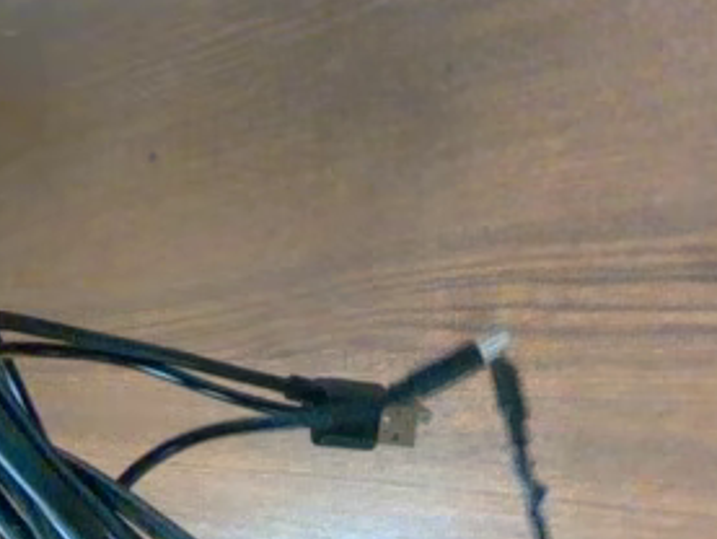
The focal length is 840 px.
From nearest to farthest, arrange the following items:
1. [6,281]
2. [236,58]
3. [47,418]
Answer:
1. [236,58]
2. [47,418]
3. [6,281]

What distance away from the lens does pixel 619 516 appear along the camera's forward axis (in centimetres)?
33.4

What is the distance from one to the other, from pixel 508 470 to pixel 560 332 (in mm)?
64

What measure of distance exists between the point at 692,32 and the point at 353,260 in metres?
0.182

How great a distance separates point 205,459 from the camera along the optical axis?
0.479m

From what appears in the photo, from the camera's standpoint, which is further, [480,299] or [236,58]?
[236,58]

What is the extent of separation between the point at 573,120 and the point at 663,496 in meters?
0.156

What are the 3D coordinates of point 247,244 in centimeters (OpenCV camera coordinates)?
(-6.3, -1.3, 47.1)

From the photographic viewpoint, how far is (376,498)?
40.5cm

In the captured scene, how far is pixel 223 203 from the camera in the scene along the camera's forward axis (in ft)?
1.592

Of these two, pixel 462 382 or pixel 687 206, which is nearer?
pixel 687 206

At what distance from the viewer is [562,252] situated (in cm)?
35.7

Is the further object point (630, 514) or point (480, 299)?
point (480, 299)

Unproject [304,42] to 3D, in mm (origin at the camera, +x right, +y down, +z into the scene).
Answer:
(-30, -121, 456)

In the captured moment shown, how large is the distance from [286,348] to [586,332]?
16.6cm

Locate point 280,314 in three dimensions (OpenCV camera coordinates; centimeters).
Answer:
(-4.2, 2.5, 45.2)

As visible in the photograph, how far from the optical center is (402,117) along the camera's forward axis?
41.3 cm

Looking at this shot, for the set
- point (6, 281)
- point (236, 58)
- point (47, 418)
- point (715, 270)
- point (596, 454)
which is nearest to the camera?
point (715, 270)

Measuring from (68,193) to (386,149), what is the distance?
0.890 ft

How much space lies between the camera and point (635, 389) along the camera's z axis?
0.334 m

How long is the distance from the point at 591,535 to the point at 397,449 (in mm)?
99

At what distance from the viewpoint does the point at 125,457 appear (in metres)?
0.524

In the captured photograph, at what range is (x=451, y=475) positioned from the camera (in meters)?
0.381
